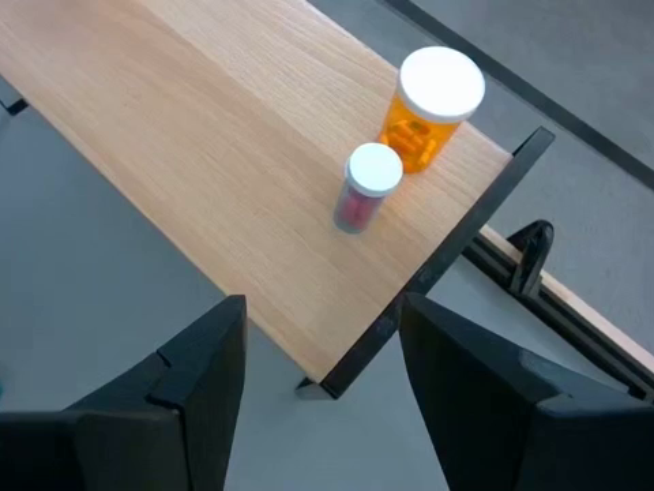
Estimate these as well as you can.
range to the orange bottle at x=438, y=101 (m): 0.227
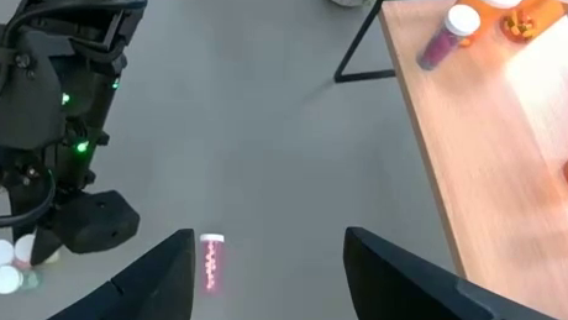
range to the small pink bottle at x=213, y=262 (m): 0.443
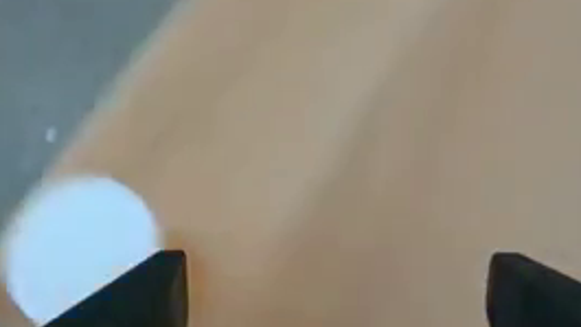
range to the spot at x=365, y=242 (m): 0.257
